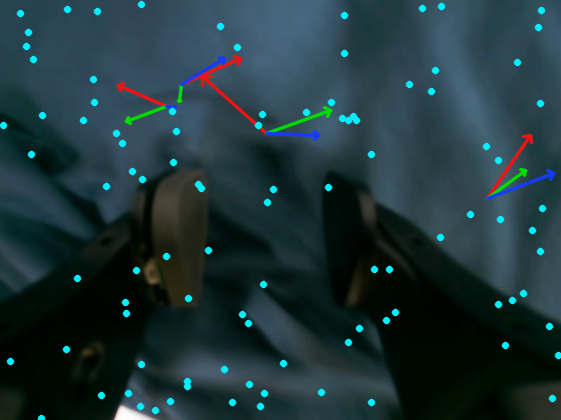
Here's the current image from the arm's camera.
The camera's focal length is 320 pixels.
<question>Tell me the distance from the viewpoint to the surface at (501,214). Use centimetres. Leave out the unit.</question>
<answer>13</answer>
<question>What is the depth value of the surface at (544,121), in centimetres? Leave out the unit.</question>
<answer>13</answer>
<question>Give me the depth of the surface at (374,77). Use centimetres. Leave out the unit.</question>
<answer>13</answer>
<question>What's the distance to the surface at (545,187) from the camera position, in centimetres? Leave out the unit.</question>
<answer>13</answer>
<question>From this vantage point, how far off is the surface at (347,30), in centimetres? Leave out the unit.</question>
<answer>12</answer>
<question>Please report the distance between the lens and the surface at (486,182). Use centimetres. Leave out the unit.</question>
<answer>13</answer>
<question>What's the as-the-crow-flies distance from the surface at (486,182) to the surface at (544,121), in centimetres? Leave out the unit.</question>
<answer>3</answer>
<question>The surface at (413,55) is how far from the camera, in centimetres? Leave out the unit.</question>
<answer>12</answer>
